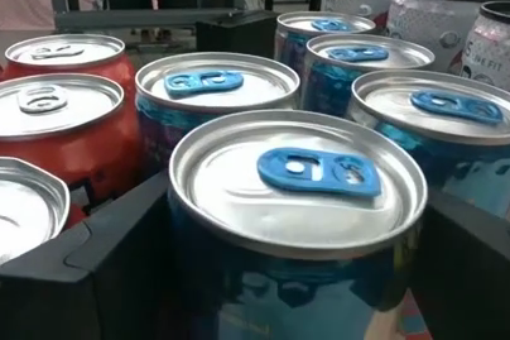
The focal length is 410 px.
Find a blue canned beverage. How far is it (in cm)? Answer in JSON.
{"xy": [299, 190], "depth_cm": 7.9}
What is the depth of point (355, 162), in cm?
8.7
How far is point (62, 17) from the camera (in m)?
2.646
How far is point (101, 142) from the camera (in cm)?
13.1
